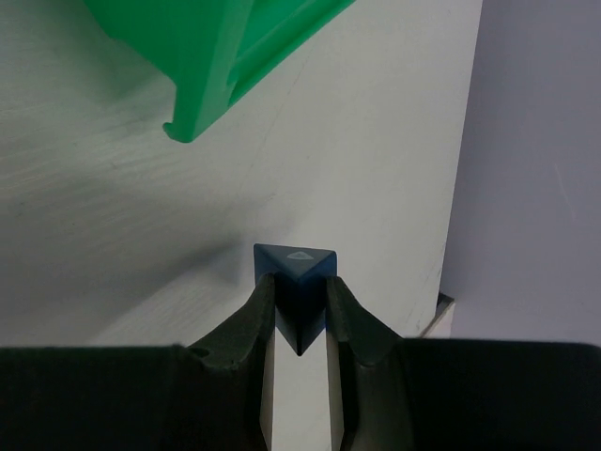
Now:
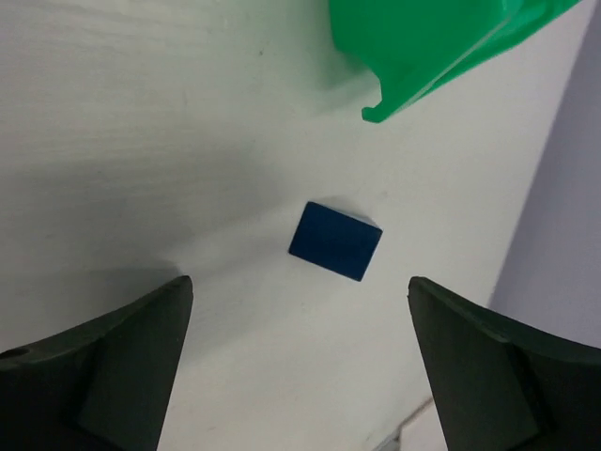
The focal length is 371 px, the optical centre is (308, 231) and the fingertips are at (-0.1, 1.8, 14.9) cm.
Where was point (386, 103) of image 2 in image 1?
[181, 119]
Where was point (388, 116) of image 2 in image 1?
[194, 133]
